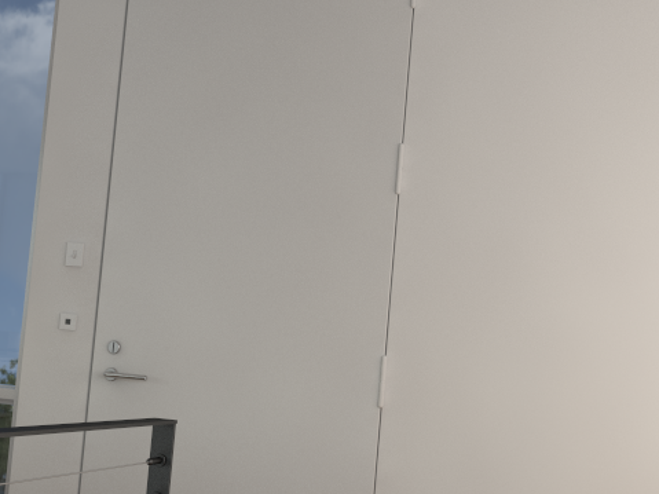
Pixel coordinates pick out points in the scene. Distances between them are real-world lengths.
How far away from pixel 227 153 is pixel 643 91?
118cm

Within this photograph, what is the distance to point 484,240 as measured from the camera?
3.33m

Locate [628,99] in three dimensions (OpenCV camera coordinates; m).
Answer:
(0.80, -0.39, 3.27)

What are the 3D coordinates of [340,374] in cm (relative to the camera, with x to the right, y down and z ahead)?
(3, 36, 340)

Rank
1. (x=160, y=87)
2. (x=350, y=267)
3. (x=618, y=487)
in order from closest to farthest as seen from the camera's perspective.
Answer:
(x=618, y=487) < (x=350, y=267) < (x=160, y=87)

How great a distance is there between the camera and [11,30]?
12.8 ft

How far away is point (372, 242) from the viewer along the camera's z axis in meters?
3.41

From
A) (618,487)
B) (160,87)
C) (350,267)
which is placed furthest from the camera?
(160,87)

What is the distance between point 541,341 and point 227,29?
50.9 inches

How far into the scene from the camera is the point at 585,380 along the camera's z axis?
10.6 feet

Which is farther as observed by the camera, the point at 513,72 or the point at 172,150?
the point at 172,150

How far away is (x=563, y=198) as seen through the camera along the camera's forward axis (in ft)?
10.8

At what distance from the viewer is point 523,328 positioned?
328 centimetres

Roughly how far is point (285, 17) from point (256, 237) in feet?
2.12

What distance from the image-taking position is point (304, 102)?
138 inches

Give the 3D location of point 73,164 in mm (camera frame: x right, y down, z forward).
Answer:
(-773, -249, 3701)

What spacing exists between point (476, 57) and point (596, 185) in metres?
0.49

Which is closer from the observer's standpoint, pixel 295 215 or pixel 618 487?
pixel 618 487

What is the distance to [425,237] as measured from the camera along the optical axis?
338cm

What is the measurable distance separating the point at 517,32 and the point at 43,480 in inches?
74.6

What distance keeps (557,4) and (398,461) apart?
1.33 m

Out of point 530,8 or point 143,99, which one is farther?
point 143,99
